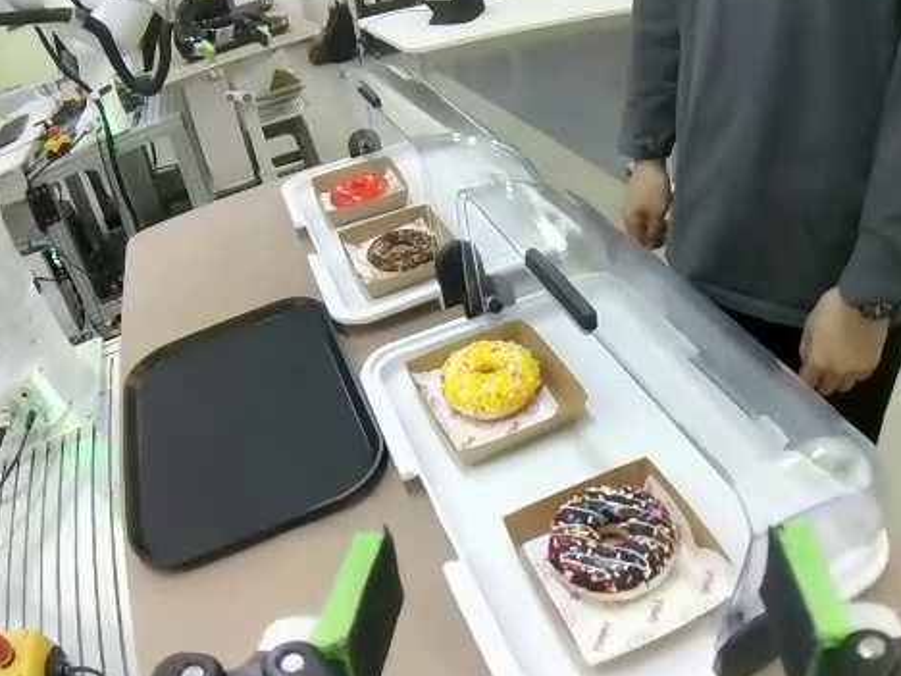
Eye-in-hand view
Would the chocolate donut at pixel (615, 542) appear on the left or right if this photo were shown mirrored? -> Left
Sweeping sideways from the photo's centre, which direction gets you to the black tray at pixel (251, 428) before you hit the edge, right or left? -> Left
Which of the yellow donut at pixel (489, 378) or the chocolate donut at pixel (615, 542) sits with a smaller gap to the image's upper border? -> The yellow donut
